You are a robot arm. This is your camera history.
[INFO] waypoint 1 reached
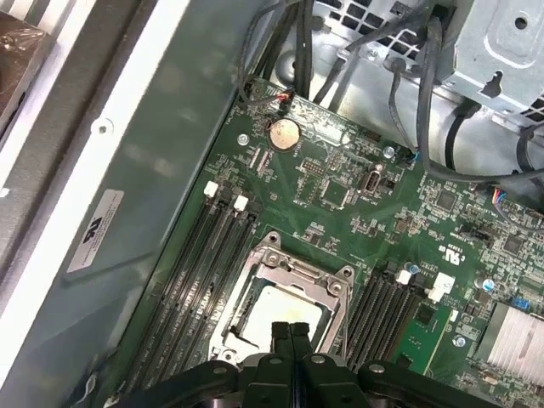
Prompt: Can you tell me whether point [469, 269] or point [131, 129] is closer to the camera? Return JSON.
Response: {"result": "point [131, 129]"}

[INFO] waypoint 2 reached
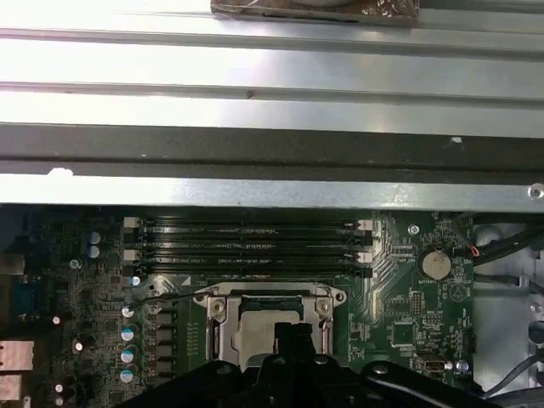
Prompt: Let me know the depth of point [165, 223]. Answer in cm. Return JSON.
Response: {"result_cm": 22.3}

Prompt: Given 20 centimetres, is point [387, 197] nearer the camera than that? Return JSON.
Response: {"result": true}

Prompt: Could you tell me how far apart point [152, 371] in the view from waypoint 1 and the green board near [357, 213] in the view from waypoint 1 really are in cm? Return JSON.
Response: {"result_cm": 17.2}

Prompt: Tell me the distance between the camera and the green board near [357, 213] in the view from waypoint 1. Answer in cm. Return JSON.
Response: {"result_cm": 23.2}

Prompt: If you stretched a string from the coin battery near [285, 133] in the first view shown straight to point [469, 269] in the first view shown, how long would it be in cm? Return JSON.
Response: {"result_cm": 16.0}

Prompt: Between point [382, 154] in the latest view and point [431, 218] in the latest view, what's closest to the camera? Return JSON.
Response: {"result": "point [382, 154] in the latest view"}

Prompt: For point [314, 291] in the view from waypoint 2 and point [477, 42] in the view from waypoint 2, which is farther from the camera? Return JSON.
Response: {"result": "point [477, 42] in the view from waypoint 2"}

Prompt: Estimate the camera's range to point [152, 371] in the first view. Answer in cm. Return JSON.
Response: {"result_cm": 21.9}

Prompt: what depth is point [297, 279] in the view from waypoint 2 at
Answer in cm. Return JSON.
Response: {"result_cm": 22.7}

